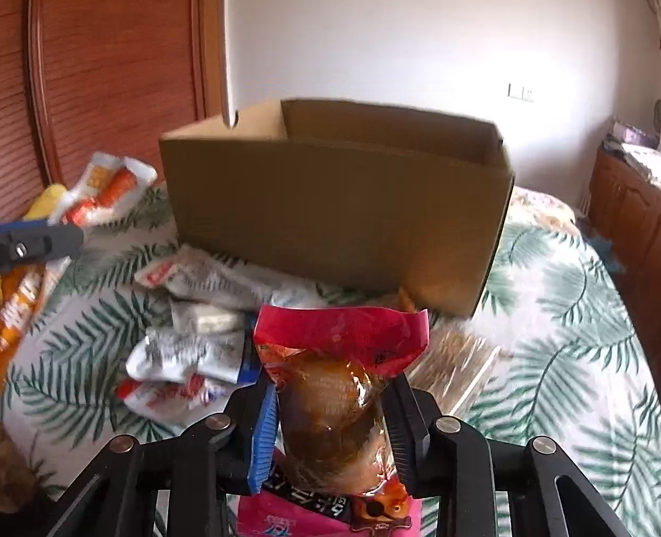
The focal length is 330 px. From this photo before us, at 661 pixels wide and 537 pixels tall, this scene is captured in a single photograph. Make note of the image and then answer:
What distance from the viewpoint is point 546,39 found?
1240 millimetres

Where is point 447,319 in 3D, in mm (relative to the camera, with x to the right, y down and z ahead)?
(81, 35, 215)

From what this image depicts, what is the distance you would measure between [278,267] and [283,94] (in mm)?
2091

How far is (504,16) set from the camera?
4.141 feet

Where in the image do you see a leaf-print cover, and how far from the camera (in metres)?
(580,349), 0.200 metres

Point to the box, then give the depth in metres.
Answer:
(329, 219), 0.206 metres

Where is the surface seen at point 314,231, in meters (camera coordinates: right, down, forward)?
(-0.011, -0.025, 0.216)

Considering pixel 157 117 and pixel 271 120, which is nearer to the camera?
pixel 271 120

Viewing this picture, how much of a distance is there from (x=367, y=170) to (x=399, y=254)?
5.6 cm

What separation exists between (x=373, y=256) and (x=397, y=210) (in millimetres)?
37

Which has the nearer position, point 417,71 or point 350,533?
point 350,533

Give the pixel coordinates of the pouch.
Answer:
(15, 304)

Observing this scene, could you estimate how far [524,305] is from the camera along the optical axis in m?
0.245

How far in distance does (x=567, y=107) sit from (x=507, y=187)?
2.065 meters

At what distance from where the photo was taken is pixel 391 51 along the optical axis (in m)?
1.620

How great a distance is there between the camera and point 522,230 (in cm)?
35.3

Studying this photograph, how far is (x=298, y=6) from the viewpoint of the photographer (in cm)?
157.5

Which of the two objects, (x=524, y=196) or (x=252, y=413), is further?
(x=524, y=196)

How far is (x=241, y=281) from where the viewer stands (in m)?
0.256

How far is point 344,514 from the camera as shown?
81mm

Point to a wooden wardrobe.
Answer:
(116, 38)
